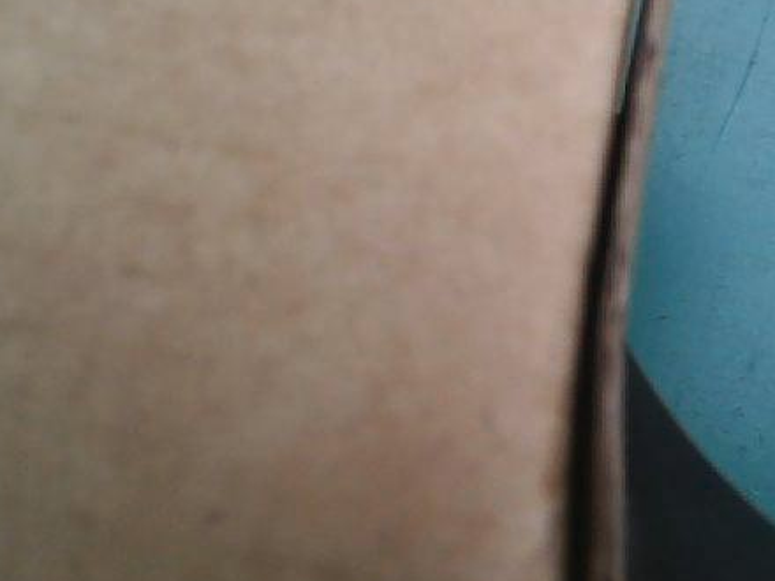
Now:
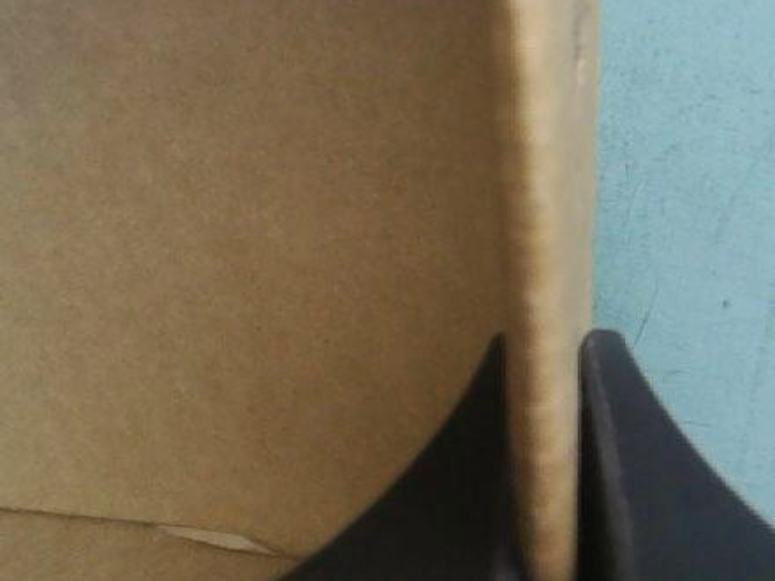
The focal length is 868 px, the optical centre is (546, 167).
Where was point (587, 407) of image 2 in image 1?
on the gripper
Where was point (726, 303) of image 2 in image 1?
out of view
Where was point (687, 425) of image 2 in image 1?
out of view
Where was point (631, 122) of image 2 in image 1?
out of view
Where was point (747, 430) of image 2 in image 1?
out of view
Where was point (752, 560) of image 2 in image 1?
on the gripper
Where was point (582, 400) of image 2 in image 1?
on the gripper
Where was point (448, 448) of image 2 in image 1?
on the gripper
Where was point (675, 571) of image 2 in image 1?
on the gripper
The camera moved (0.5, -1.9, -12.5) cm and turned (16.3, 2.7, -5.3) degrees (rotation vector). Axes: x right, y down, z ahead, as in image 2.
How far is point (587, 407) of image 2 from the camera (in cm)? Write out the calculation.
Match in image 1: it moves with the camera, so can't triangulate
Depth by eye ≈ 9.7 cm
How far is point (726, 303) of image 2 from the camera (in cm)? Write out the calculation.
Match in image 1: out of view, so can't triangulate
Depth by eye ≈ 39.1 cm
